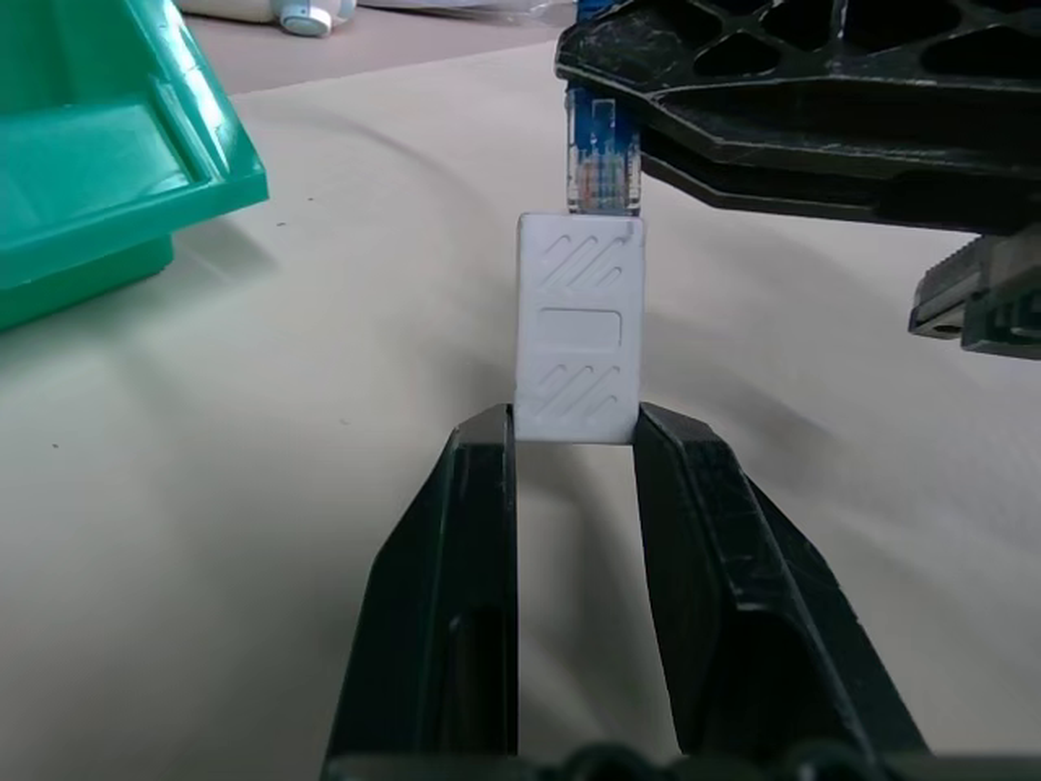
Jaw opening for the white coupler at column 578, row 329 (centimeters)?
2
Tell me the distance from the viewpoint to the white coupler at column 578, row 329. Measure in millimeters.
97
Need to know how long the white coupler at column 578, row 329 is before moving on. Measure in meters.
0.03
